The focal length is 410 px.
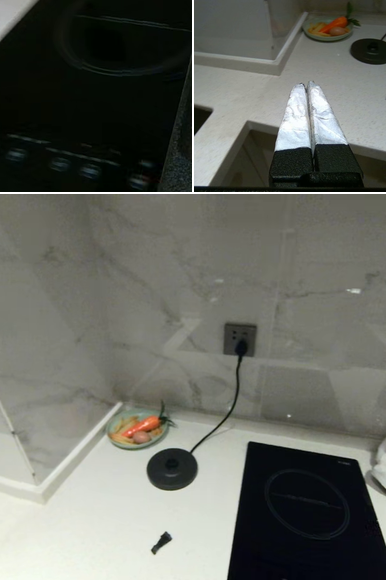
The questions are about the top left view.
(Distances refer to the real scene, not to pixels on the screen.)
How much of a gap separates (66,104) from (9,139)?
0.060 m

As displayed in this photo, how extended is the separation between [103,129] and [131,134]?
0.029 m

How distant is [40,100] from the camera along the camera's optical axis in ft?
1.513

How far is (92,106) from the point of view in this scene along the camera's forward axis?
17.26 inches

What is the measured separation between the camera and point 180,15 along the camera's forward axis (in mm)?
508

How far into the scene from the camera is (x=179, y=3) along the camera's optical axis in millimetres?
525

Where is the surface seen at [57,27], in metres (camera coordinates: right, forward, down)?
(-0.046, 0.544, -0.088)

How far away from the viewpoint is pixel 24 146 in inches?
16.73

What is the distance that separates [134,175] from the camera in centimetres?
37.4

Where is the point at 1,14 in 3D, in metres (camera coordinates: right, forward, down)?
(-0.122, 0.592, -0.110)

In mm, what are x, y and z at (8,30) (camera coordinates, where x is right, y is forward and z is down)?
(-106, 560, -84)

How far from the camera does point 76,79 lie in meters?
0.470

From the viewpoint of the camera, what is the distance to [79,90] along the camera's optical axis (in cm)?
45.8

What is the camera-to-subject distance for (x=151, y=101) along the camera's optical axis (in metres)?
0.424
